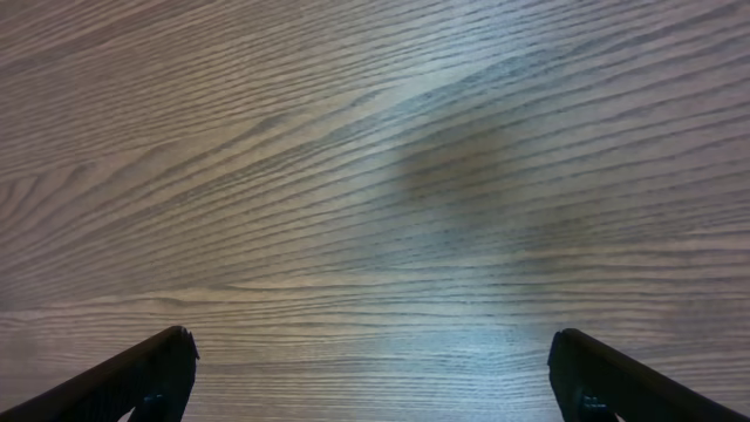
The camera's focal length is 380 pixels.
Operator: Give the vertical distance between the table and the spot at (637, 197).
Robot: 0.0 centimetres
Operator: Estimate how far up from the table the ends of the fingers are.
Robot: 16.9 centimetres
